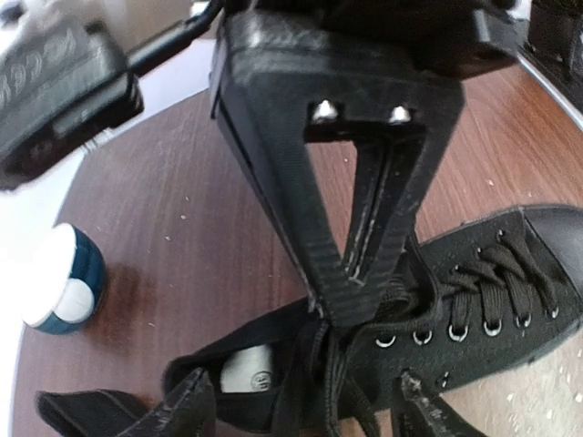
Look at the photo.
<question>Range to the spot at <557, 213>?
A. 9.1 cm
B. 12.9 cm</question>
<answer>B</answer>
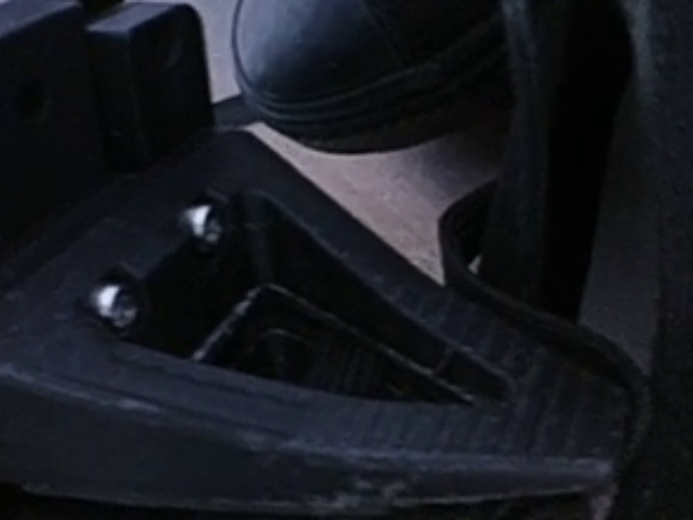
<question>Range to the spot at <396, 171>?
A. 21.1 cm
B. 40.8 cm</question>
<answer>A</answer>
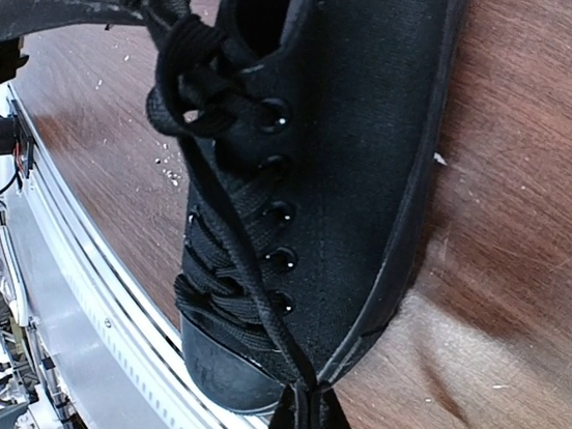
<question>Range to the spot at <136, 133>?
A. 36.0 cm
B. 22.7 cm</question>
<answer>B</answer>
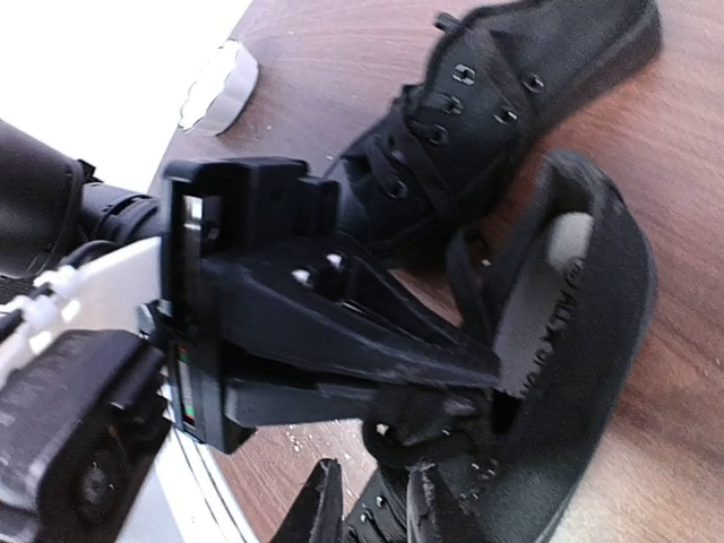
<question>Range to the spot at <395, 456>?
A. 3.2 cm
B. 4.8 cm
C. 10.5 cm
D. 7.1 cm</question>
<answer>C</answer>
